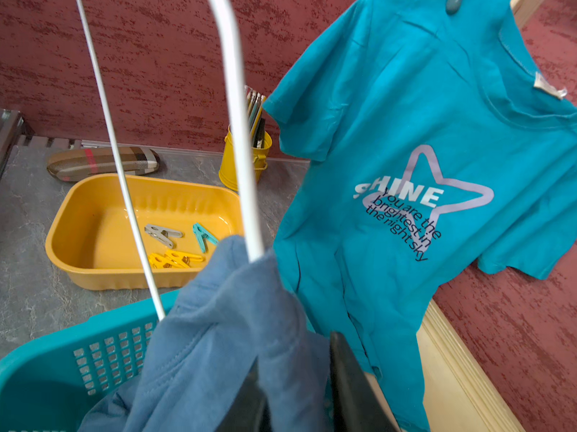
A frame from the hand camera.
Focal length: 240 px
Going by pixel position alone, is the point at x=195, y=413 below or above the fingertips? Below
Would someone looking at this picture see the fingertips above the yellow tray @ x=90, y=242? No
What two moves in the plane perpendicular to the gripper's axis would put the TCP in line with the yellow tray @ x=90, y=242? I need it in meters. 0.309 meters to the left, 0.107 meters down
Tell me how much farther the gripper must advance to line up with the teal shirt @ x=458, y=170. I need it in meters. 0.270 meters
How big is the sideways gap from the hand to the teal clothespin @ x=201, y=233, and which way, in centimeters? 18.0 centimeters to the left
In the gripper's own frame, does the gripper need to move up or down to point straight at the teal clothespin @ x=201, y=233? Down
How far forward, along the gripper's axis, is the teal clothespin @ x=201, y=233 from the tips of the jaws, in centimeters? 30.4 centimeters
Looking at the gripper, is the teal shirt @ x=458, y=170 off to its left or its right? Right
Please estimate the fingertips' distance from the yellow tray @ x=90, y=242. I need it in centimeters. 40.0 centimeters
